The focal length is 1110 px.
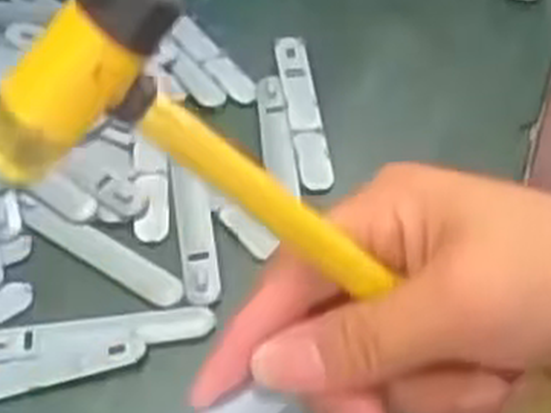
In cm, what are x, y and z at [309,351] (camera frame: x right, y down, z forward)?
(1.0, 4.2, 32.7)

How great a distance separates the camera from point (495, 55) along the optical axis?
1.791 feet

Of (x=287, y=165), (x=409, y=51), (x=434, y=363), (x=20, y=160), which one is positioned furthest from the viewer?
(x=409, y=51)

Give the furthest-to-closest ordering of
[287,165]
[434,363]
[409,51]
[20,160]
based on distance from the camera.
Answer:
1. [409,51]
2. [287,165]
3. [434,363]
4. [20,160]

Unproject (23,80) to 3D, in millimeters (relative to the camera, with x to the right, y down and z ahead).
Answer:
(-63, -32, 280)

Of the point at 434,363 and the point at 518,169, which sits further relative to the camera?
the point at 518,169

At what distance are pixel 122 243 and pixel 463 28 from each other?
21.0 centimetres

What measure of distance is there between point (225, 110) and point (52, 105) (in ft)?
0.796

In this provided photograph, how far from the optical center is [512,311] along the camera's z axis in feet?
1.044

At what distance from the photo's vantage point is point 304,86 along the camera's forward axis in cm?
52.6

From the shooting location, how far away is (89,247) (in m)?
0.475

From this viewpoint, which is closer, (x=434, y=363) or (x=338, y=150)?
(x=434, y=363)

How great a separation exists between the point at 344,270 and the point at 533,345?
0.194ft

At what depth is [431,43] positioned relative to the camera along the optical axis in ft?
1.826

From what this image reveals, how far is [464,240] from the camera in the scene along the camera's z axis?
32.5 centimetres

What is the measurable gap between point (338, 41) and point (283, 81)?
0.146 ft

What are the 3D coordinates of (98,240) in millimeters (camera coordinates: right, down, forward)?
(-75, 14, 476)

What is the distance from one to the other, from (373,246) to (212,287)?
0.138 m

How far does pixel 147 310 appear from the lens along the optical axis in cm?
45.7

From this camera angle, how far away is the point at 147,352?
1.452ft

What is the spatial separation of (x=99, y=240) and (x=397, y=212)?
18.1 centimetres

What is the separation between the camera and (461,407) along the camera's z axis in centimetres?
33.8

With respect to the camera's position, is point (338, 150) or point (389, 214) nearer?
point (389, 214)
